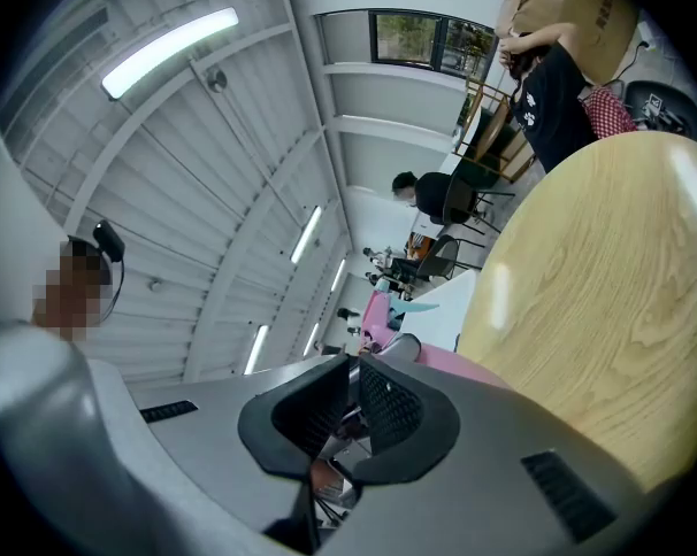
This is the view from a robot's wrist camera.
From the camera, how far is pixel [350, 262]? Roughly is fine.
4.16 m

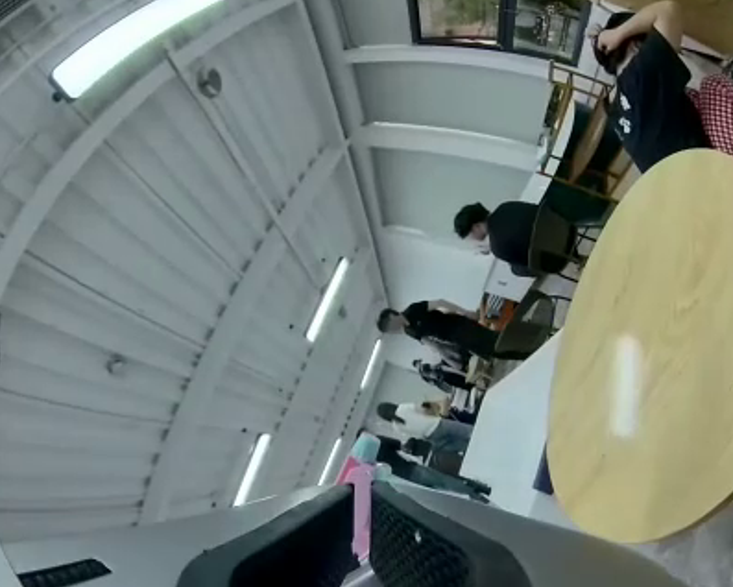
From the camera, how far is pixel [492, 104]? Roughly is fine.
2.39 m

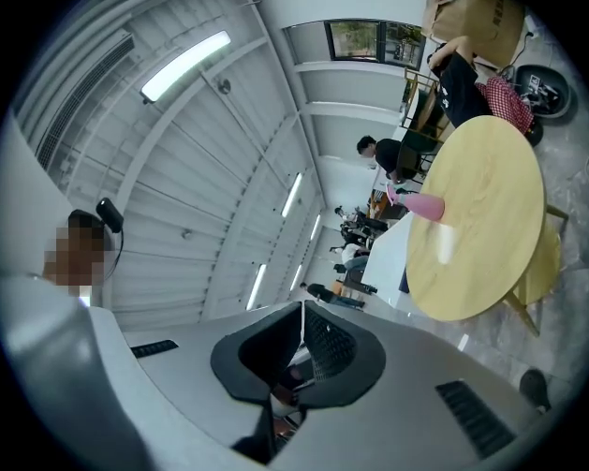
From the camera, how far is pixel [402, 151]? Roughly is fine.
1.22 m

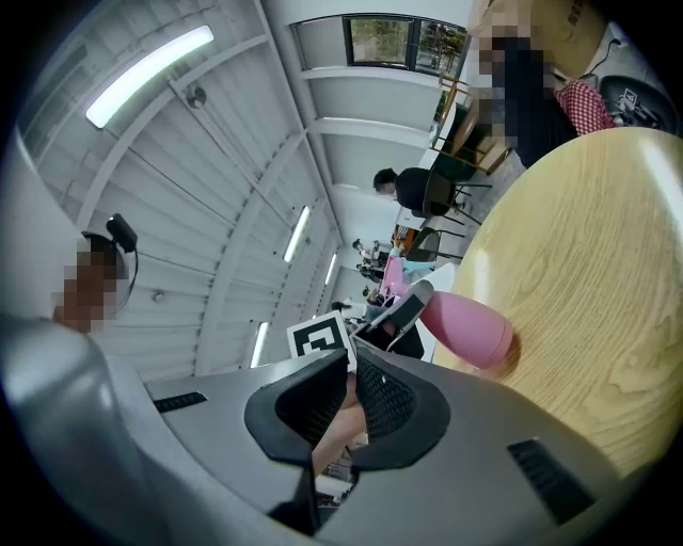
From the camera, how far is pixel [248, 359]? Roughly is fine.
2.65 m

